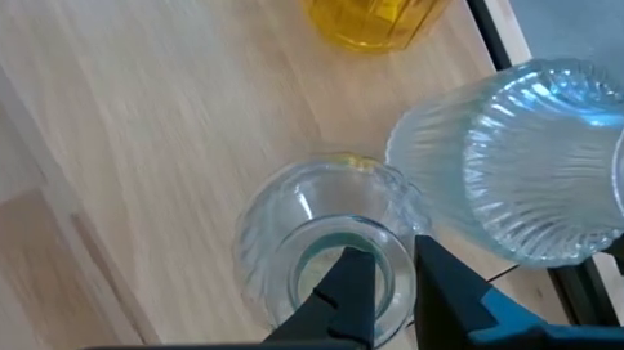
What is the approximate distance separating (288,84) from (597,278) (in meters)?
0.208

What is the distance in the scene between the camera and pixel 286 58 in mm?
189

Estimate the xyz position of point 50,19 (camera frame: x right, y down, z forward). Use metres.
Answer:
(-0.109, -0.065, 0.186)

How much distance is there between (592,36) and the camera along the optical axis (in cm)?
110.3

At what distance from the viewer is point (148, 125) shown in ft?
0.623

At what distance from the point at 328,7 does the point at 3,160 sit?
0.190 m

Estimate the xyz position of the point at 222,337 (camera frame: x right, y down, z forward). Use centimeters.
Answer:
(-4.1, 7.6, 19.7)

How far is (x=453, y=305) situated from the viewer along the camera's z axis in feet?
0.219

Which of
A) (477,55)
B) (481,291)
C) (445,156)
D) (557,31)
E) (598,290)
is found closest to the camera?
(481,291)

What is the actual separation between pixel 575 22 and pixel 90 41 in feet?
4.209

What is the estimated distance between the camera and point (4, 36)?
0.186m

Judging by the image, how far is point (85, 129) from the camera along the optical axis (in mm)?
189

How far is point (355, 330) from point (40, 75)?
0.187 metres

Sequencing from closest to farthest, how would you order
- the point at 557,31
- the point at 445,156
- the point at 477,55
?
1. the point at 445,156
2. the point at 477,55
3. the point at 557,31

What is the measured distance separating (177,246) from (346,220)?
11.2 centimetres

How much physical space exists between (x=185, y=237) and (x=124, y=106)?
2.48 inches

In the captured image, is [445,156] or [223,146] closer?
[445,156]

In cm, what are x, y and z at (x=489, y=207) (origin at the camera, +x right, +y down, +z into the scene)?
(4.7, 0.9, 10.8)

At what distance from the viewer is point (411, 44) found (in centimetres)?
18.4

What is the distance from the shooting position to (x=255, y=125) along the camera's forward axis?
191 millimetres

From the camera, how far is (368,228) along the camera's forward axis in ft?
0.342

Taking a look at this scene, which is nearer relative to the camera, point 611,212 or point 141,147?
point 611,212
